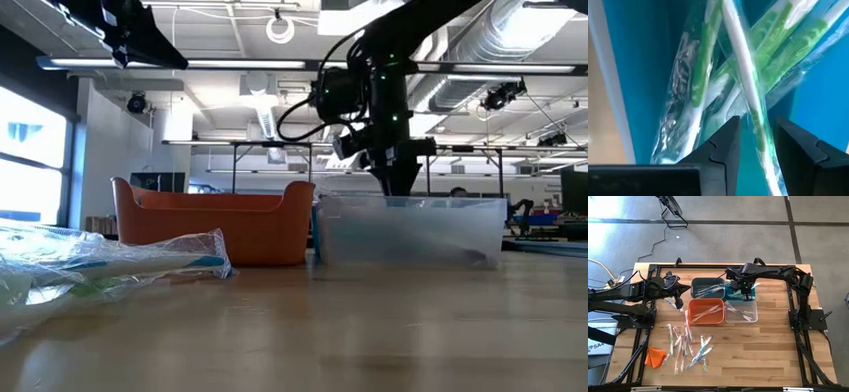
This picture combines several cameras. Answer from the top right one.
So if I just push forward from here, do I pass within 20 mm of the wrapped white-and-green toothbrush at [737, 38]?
No

